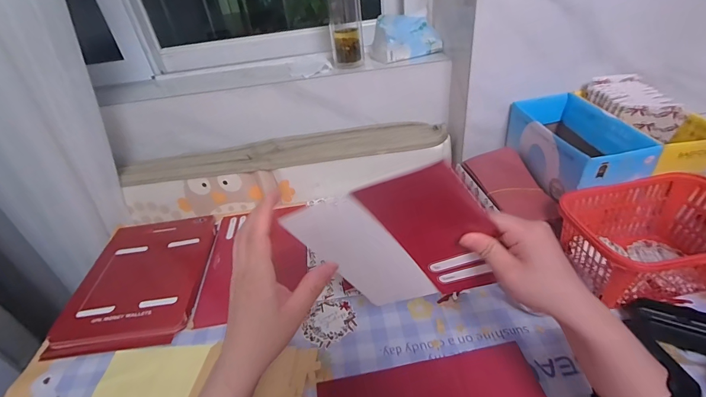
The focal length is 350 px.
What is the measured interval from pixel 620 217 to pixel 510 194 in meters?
0.17

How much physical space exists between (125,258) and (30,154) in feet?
0.75

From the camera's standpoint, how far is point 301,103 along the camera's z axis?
724 millimetres

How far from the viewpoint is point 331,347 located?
46.6 cm

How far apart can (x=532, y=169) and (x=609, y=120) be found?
0.14 m

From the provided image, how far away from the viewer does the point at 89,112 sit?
59.3cm

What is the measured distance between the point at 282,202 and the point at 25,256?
536 mm

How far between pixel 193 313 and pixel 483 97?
2.019ft

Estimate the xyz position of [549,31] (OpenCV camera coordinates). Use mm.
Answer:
(336, -285, 592)

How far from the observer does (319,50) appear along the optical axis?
0.84m

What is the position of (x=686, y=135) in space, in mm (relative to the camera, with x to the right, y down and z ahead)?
(533, -101, 555)

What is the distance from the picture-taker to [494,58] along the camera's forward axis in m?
0.61

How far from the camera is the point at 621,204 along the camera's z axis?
0.53 meters

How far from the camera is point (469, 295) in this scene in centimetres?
50.9

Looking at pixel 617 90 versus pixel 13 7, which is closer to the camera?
pixel 13 7

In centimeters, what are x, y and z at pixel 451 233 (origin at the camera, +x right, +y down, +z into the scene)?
(8.9, 3.1, 31.5)

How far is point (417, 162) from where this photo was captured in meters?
0.69

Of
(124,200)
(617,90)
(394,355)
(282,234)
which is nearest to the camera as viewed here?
(282,234)

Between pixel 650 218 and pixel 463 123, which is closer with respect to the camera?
pixel 650 218

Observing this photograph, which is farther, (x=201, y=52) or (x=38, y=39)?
(x=201, y=52)

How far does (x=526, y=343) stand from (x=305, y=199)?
0.47 metres

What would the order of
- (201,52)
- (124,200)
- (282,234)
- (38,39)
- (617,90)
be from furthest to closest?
(201,52)
(124,200)
(617,90)
(38,39)
(282,234)

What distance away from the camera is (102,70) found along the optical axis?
0.75m
